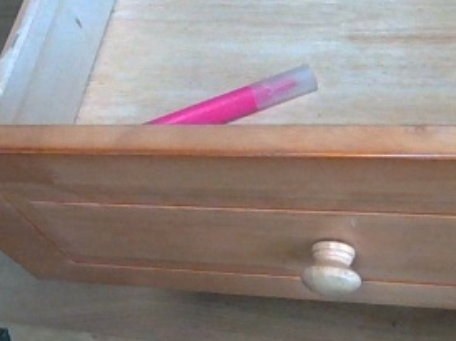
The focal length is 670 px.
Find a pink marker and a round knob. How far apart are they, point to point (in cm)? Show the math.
Pink marker: pixel (227, 107), depth ≈ 36.7 cm
Round knob: pixel (330, 276), depth ≈ 27.2 cm
Offset in the image plane ≈ 9.2 cm
Depth offset = 36.7 − 27.2 = 9.5 cm
Distance = √(offset in the image plane² + depth offset²) = √(9.2² + 9.5²) = 13.2 cm
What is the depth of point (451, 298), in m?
0.317
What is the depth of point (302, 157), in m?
0.226
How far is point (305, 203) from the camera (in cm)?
25.6
